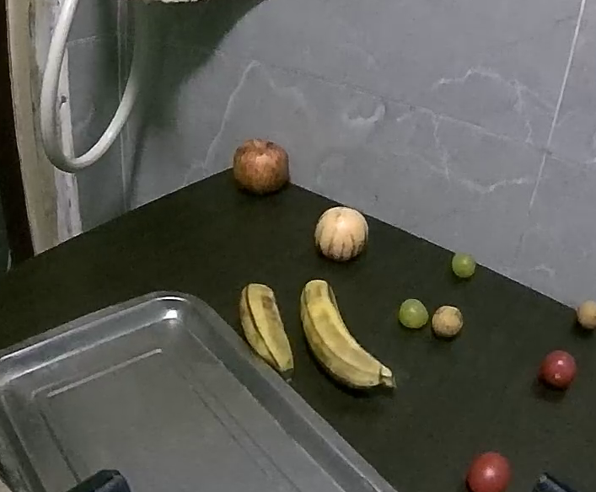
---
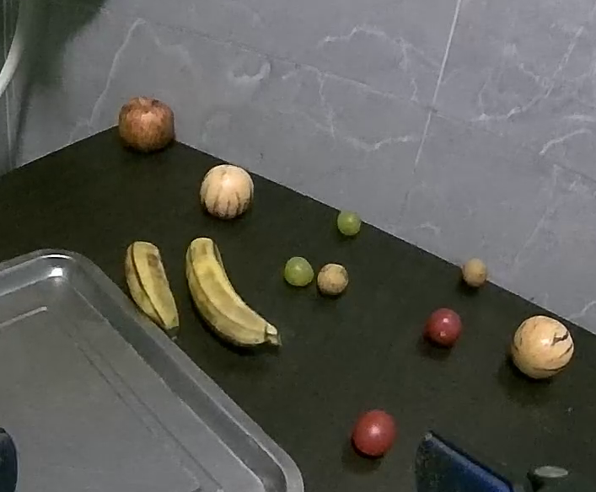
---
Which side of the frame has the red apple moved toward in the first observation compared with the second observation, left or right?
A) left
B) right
B
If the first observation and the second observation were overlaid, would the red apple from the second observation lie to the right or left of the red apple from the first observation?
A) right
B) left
B
